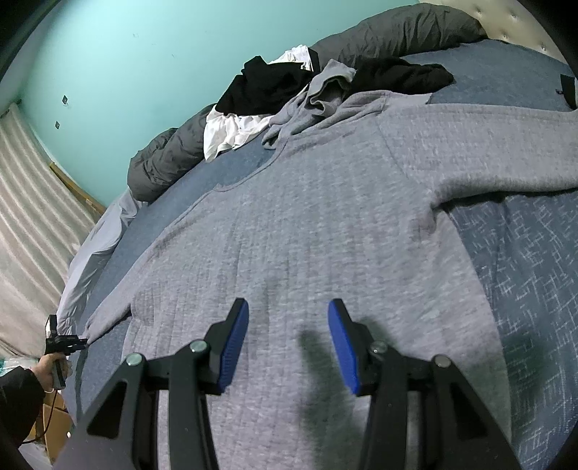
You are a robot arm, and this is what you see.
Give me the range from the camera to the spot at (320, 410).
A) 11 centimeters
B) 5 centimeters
A
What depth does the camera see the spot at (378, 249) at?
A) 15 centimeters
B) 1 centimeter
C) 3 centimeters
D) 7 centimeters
A
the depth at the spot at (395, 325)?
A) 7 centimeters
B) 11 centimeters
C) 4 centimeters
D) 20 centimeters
B
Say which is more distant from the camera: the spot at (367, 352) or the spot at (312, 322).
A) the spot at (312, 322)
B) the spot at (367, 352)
A
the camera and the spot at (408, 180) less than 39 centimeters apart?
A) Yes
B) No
A
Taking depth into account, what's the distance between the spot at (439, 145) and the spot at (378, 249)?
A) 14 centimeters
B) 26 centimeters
A
